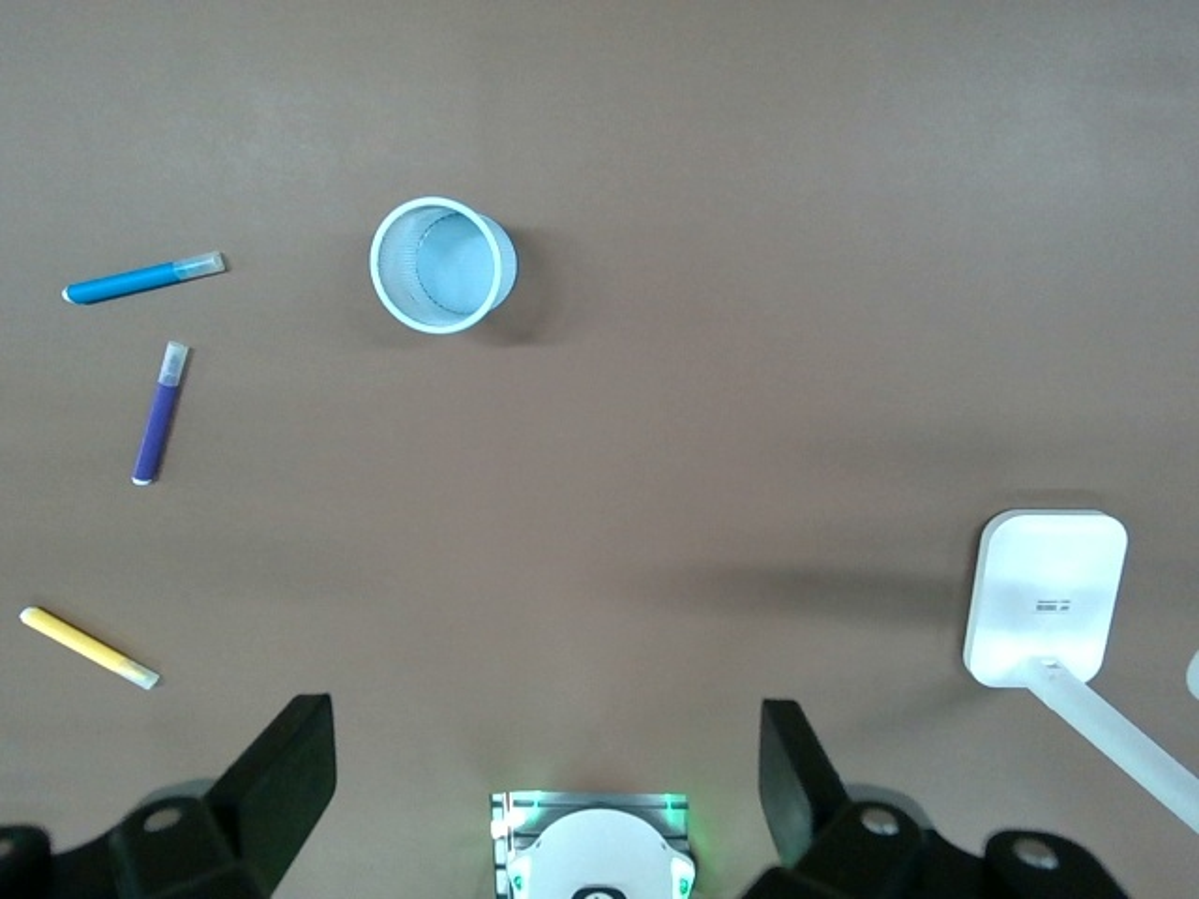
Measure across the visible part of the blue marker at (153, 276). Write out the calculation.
Actual size: about 13.6 cm
Endpoints: (65, 298), (224, 260)
Apparent size = sqrt((224 - 65)^2 + (298 - 260)^2) = 163 px
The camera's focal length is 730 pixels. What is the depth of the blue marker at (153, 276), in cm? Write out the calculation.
Depth = focal length * actual size / apparent size = 730 * 13.6 / 163 = 60.9 cm
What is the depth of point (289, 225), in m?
0.581
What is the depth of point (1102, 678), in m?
0.676
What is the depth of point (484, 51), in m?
0.544
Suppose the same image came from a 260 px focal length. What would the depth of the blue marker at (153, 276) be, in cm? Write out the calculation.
Depth = focal length * actual size / apparent size = 260 * 13.6 / 163 = 21.7 cm
